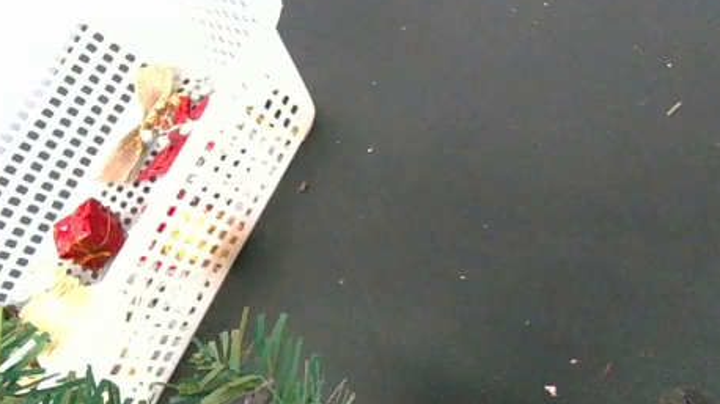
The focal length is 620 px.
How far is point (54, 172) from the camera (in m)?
0.488
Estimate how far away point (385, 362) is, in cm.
34.9
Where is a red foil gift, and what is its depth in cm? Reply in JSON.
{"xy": [90, 233], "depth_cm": 44.0}
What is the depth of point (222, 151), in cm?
34.6
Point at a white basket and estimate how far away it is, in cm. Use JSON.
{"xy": [198, 16], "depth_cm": 44.4}
